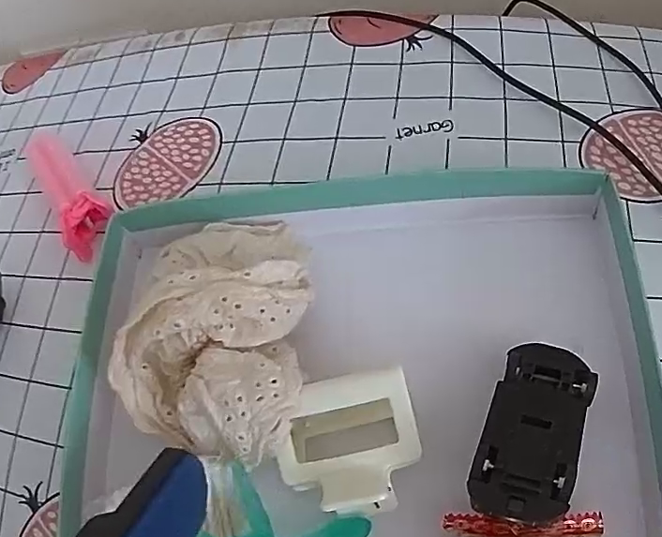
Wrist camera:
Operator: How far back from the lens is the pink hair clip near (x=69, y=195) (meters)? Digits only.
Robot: 0.294
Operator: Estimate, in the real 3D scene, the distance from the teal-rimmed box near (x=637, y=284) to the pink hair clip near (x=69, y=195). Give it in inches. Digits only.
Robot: 11.1
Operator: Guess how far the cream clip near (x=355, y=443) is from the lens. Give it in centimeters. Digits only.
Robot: 19.3
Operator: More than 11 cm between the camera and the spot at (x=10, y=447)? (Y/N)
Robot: Y
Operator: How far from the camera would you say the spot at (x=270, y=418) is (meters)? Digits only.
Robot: 0.188
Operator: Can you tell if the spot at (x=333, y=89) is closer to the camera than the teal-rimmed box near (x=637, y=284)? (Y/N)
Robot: N
